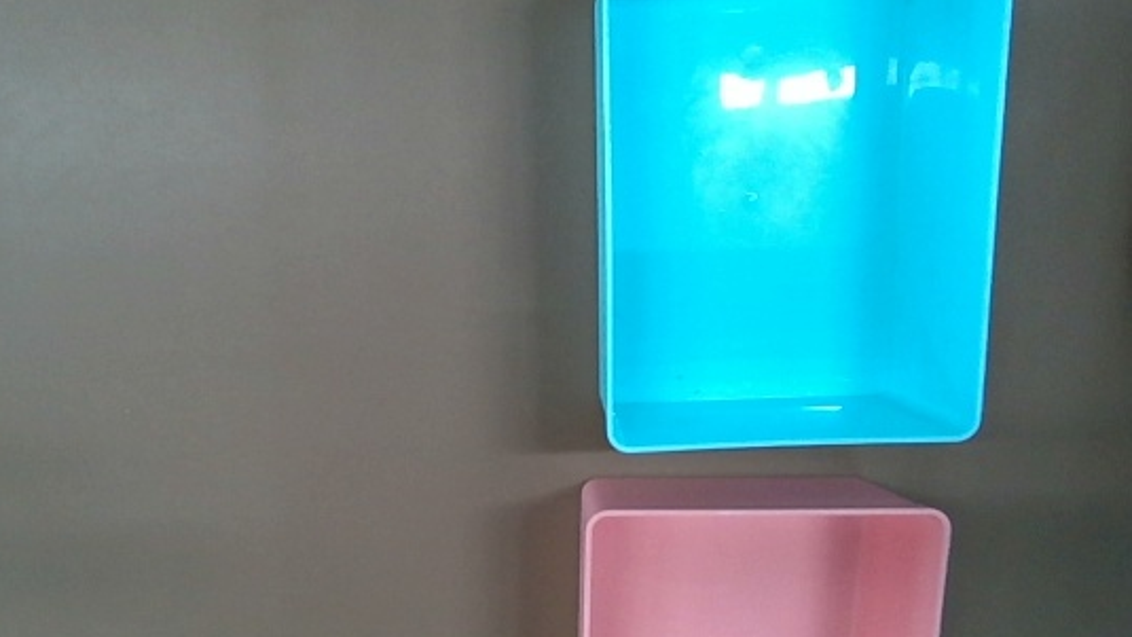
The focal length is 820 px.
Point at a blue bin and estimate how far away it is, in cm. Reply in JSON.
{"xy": [794, 221], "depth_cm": 60.2}
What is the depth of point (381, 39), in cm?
58.3
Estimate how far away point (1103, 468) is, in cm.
62.5
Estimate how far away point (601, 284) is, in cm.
58.1
